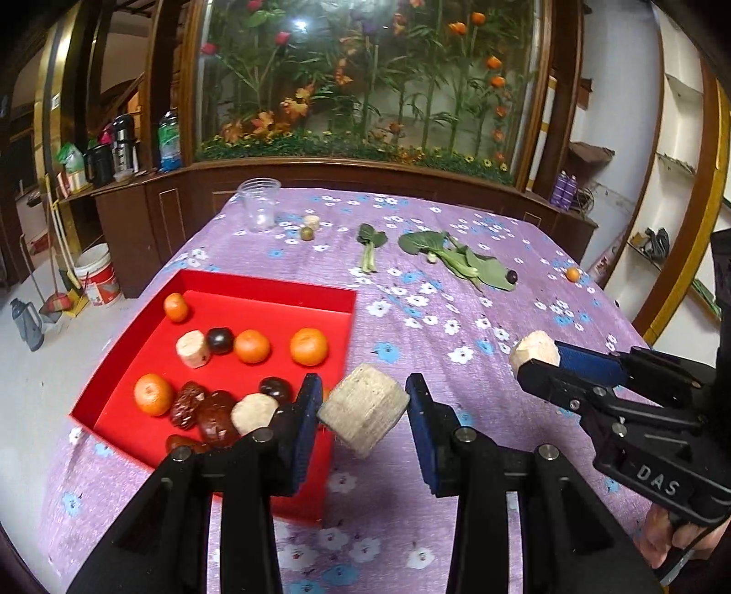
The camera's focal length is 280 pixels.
Question: Looking at this photo, what's the depth of the pale chunk @ (363, 413) in cm? Write "None" for anything that's not in the picture.
Answer: 9.8cm.

Question: Which is more close to camera, the red tray @ (274, 285) or the surface at (190, 164)? Write "None" for anything that's not in the picture.
Answer: The red tray @ (274, 285).

